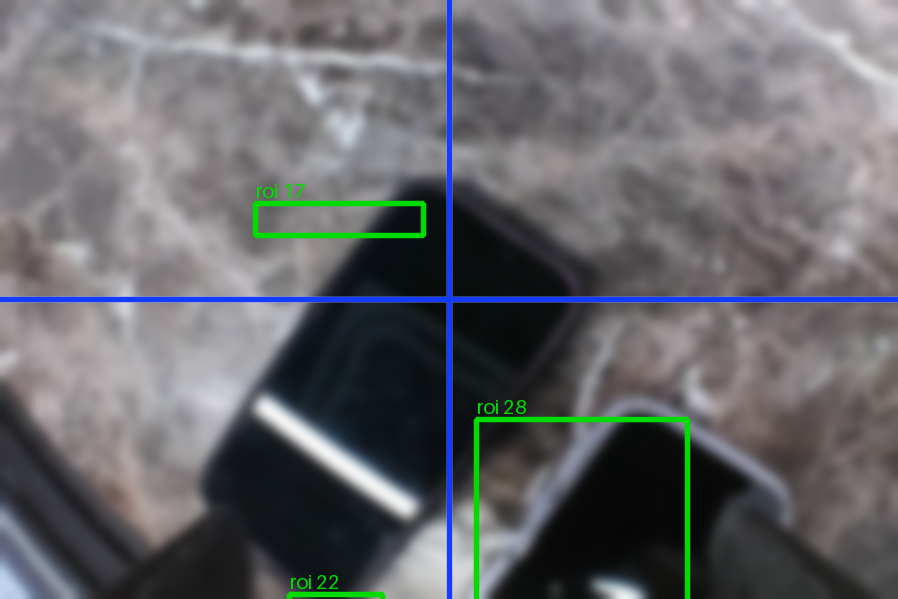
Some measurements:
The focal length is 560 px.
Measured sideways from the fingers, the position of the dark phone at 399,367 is 2.7 centimetres to the left.
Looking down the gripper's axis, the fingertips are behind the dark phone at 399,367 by 8.4 centimetres.
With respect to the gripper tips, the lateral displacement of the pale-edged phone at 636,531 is 4.7 centimetres to the right.
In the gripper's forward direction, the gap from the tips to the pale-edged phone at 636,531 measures 4.3 centimetres.
